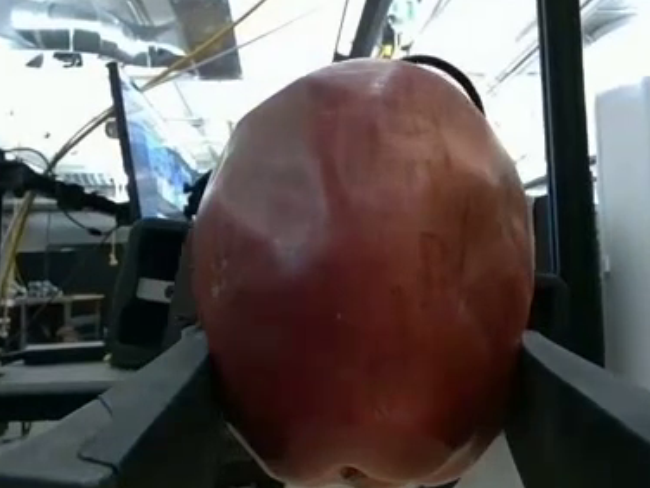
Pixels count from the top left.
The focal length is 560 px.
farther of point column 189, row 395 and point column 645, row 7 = Point column 645, row 7
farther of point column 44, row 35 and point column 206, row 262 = Point column 44, row 35
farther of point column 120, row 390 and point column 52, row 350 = Point column 52, row 350
